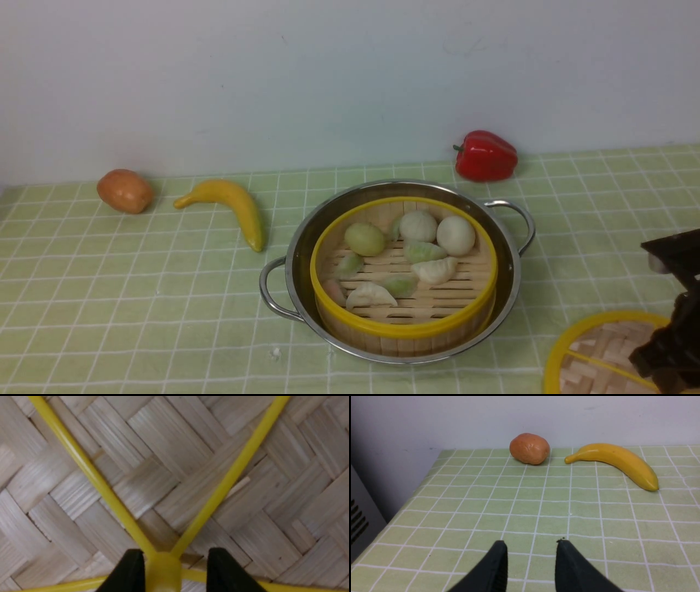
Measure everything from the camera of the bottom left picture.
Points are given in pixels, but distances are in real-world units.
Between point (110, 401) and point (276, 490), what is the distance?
0.237 feet

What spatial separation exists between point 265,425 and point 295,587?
0.071 metres

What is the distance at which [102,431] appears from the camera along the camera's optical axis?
13.1 centimetres

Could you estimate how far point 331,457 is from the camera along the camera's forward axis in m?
0.133

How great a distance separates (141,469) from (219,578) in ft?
0.182

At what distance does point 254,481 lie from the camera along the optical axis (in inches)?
5.31

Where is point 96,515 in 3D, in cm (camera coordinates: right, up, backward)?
(-3.2, -0.9, -14.0)

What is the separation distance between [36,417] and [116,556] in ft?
0.211

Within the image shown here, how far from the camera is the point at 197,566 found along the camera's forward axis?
5.88 inches

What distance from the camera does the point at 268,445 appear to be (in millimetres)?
132

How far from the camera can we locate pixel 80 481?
13.8 centimetres

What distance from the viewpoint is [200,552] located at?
0.479 feet

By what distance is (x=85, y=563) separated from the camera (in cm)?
14.7

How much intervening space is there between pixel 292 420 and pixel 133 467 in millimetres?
62

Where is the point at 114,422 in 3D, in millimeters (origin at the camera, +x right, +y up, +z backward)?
(-23, 27, -130)

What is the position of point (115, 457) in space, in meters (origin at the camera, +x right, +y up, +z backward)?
(-0.023, 0.014, -0.134)

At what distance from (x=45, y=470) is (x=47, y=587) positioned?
0.053 metres

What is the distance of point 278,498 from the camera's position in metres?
0.137
